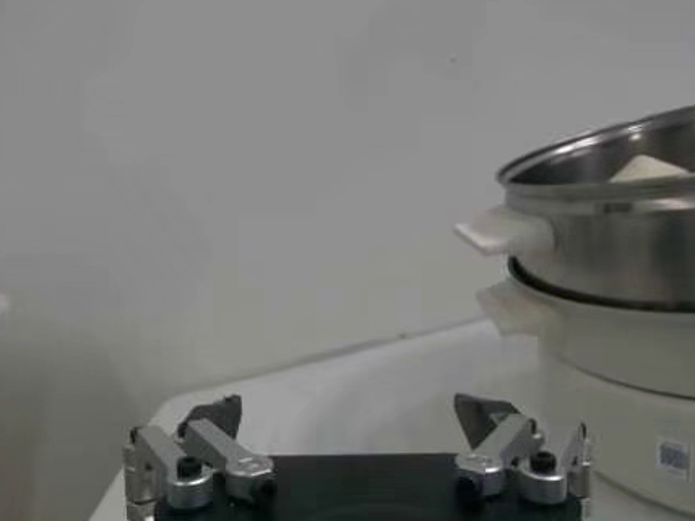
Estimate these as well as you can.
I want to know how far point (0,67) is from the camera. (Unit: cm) 64.9 cm
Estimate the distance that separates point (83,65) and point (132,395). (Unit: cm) 45.1 cm
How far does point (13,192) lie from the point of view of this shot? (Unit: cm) 68.7 cm
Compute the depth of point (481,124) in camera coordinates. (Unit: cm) 67.1 cm
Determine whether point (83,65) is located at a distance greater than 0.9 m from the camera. no
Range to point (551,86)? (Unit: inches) 26.0 in
